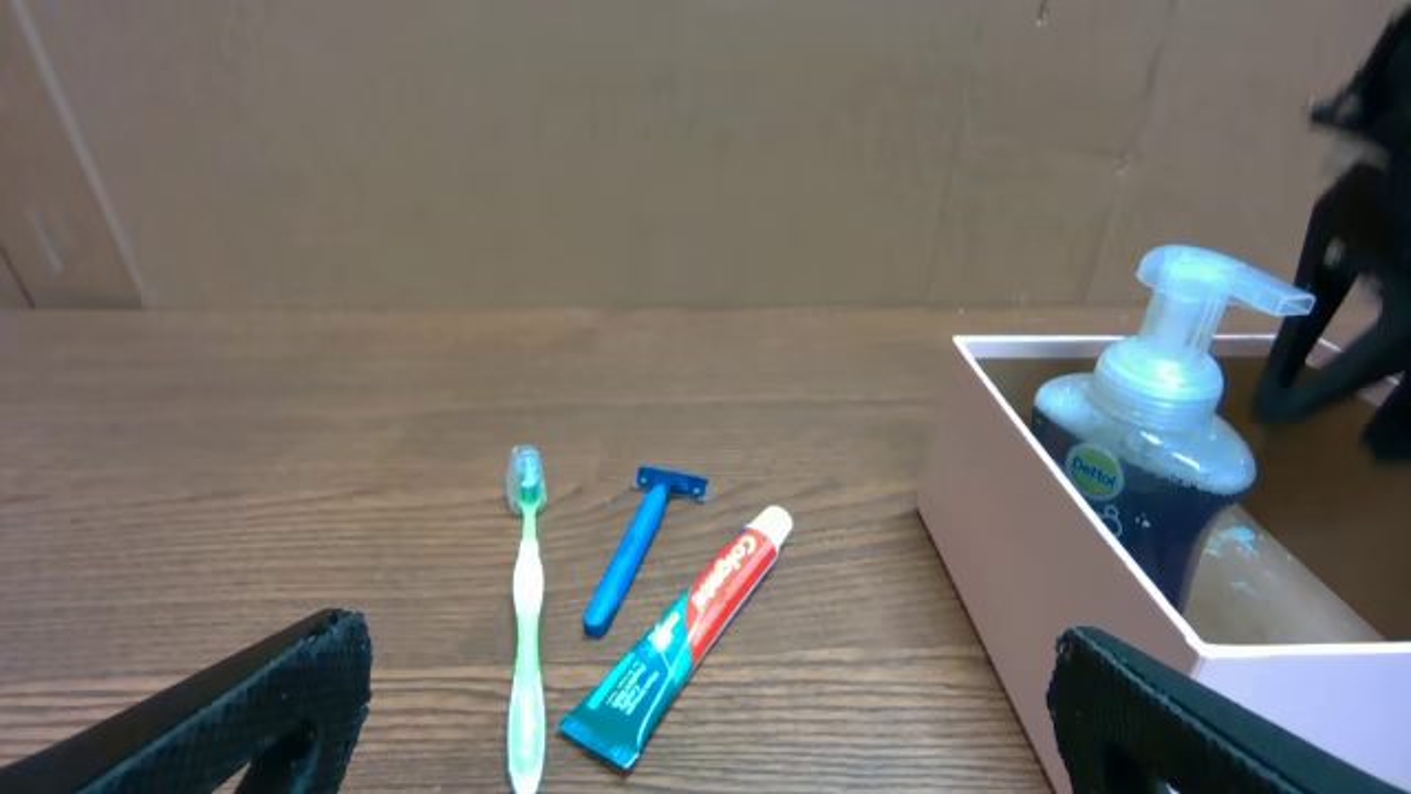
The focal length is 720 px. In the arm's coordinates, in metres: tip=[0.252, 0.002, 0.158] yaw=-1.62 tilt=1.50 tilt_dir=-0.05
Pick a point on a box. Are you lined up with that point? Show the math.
Box: pixel (1046, 574)
Going straight down, the gripper lands: below the image
Gap right in the image ≈ 0.123 m
Gap up in the image ≈ 0.122 m
Image right, in the arm's axes = (cos(yaw), sin(yaw)) = (cos(-1.62), sin(-1.62)) = (-0.049, -0.999)
Image up, in the arm's axes = (-sin(yaw), cos(yaw)) = (0.999, -0.049)
Move = gap right * image right + gap up * image up = 0.123 * (-0.049, -0.999) + 0.122 * (0.999, -0.049) = (0.116, -0.129) m
Goal = tip + move = (0.252, 0.002) + (0.116, -0.129) = (0.368, -0.127) m
Distance to move = sqrt(0.116^2 + (-0.129)^2) = 0.173 m
Lined up (within 0.02 m)? 0.173 >= 0.02, so no
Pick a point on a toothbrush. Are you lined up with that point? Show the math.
Toothbrush: pixel (525, 492)
Going straight down, the gripper lands: below the image
Gap right in the image ≈ -0.089 m
Gap up in the image ≈ 0.231 m
Image right, in the arm's axes = (cos(yaw), sin(yaw)) = (cos(-1.62), sin(-1.62)) = (-0.049, -0.999)
Image up, in the arm's axes = (-sin(yaw), cos(yaw)) = (0.999, -0.049)
Move = gap right * image right + gap up * image up = -0.089 * (-0.049, -0.999) + 0.231 * (0.999, -0.049) = (0.235, 0.078) m
Goal = tip + move = (0.252, 0.002) + (0.235, 0.078) = (0.487, 0.080) m
Distance to move = sqrt(0.235^2 + 0.078^2) = 0.248 m
Lined up (within 0.02 m)? 0.248 >= 0.02, so no
